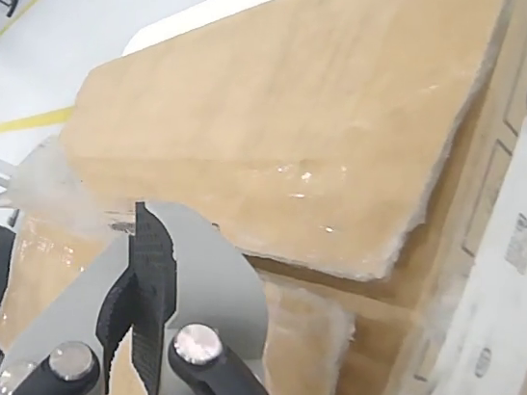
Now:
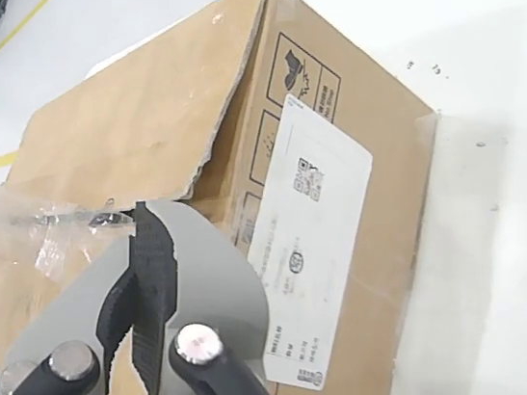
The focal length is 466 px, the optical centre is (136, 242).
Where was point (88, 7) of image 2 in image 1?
out of view
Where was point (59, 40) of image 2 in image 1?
[93, 1]
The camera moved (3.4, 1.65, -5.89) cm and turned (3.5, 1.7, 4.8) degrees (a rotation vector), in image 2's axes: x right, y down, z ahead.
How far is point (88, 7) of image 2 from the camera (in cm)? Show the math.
In image 1: out of view, so can't triangulate
Estimated depth ≈ 279.5 cm
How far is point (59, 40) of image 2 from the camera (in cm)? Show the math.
In image 1: (93, 1)
Lens distortion: small
With the camera's turn undone = (93, 1) rotated by (-3.5, -1.7, -4.8) degrees = (62, 40)
Disparity in x = 62 - 59 = 3 px, too small to triangulate
Estimated depth ≈ 305.4 cm
